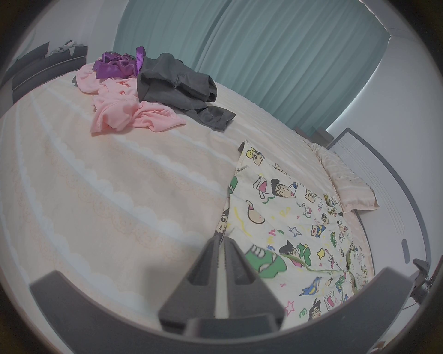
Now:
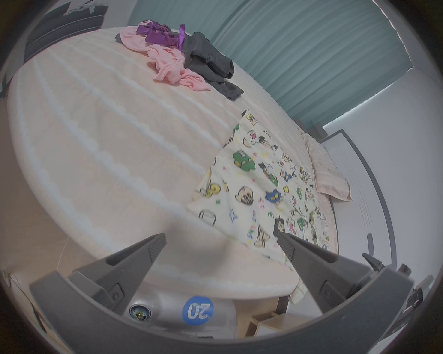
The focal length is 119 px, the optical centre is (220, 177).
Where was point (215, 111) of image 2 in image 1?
[192, 162]
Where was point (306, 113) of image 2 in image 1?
[305, 120]
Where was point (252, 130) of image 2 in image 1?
[259, 178]
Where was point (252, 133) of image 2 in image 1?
[261, 183]
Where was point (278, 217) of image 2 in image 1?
[313, 303]
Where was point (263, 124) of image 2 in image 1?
[270, 154]
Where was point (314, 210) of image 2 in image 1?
[350, 249]
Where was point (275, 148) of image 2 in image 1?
[295, 189]
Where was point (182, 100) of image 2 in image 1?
[128, 159]
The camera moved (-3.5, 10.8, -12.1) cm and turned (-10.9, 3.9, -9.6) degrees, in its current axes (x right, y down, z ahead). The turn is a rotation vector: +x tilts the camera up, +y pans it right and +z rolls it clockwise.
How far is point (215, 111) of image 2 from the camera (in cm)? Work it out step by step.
Same point in image 1: (192, 162)
Lens distortion: too large to triangulate
Estimated depth ≈ 28.8 cm
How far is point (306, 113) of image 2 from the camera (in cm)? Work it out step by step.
Same point in image 1: (305, 120)
Lens distortion: too large to triangulate
Estimated depth ≈ 130.5 cm
